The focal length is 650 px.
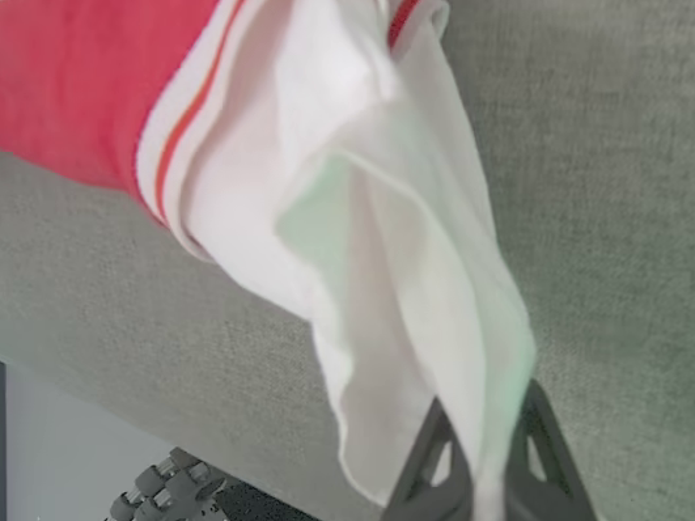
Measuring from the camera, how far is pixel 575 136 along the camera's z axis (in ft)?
0.412

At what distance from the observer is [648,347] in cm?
12.1

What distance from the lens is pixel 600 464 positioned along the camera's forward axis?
133 mm

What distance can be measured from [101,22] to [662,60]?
11.4cm

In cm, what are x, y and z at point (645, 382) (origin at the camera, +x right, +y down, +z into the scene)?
(6.0, 2.5, 12.3)

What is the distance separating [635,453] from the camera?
127mm

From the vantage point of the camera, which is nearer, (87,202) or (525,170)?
(525,170)

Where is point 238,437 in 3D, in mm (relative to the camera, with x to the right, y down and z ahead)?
(-34, 57, 218)

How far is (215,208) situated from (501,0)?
2.80 inches

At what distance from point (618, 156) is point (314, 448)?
123mm

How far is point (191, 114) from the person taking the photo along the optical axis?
0.388 ft

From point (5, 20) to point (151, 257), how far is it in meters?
0.084

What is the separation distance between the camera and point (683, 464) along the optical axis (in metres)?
0.120

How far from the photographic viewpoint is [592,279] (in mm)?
127

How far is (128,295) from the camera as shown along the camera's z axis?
0.247 meters

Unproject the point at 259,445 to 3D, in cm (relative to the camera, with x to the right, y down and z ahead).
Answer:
(-2.7, 5.8, 21.2)

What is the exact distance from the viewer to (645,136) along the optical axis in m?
0.116

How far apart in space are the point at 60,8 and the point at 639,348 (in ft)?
0.472

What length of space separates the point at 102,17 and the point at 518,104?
0.088 metres
